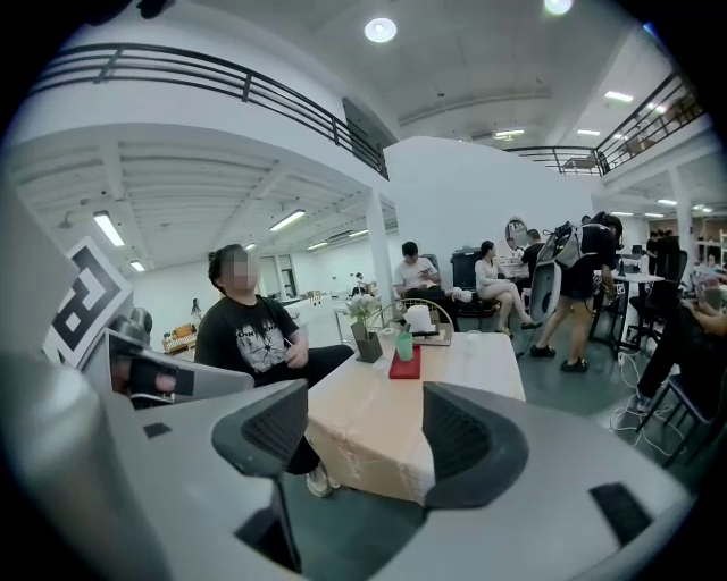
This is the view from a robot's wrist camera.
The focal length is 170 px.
[INFO] pixel (x=468, y=158) compared to the cup seen at (x=406, y=345), nearer: the cup seen at (x=406, y=345)
[INFO] depth reading for pixel (x=292, y=241): 16.8 ft
[INFO] closer one (pixel (x=379, y=285), pixel (x=306, y=153)): pixel (x=306, y=153)
[INFO] pixel (x=501, y=377) z-depth: 1.3 ft
[INFO] distance pixel (x=277, y=440) to the cup seen at (x=406, y=345): 1.8 ft
[INFO] pixel (x=277, y=440) depth: 0.2 ft
[INFO] dist pixel (x=501, y=377) to pixel (x=468, y=158): 12.7 ft
[INFO] pixel (x=309, y=190) depth: 8.7 ft
